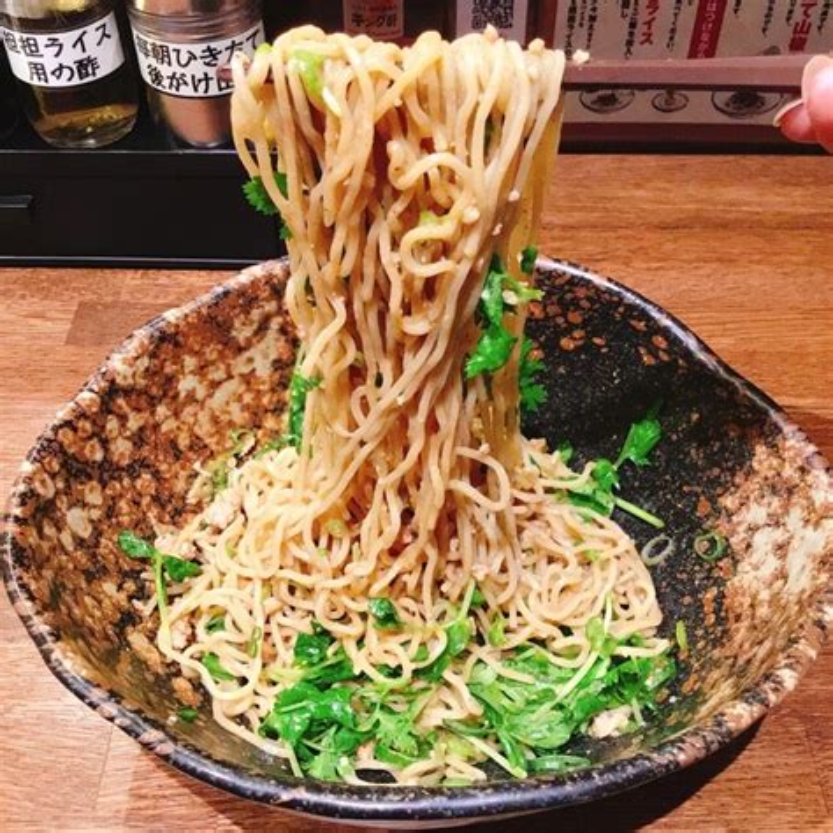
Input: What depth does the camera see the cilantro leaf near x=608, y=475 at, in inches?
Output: It's about 20.5 inches away.
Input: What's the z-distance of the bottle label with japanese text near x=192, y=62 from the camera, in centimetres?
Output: Roughly 57.0 centimetres.
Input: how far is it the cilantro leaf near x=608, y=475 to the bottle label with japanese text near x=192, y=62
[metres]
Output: Around 0.211 metres, point to point.
